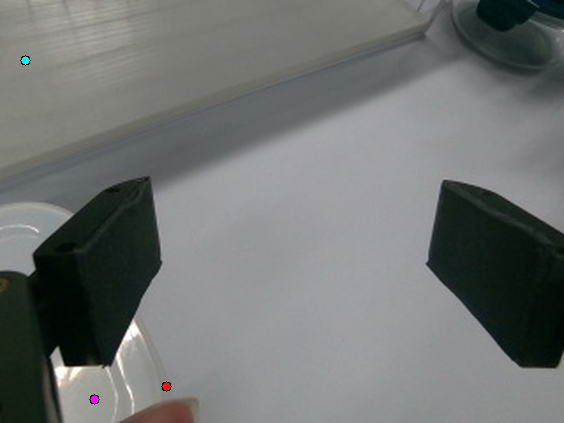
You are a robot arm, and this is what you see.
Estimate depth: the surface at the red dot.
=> 17.9 cm
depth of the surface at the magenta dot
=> 17.1 cm
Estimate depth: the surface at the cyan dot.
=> 24.7 cm
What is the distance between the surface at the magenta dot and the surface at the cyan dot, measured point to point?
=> 21.8 cm
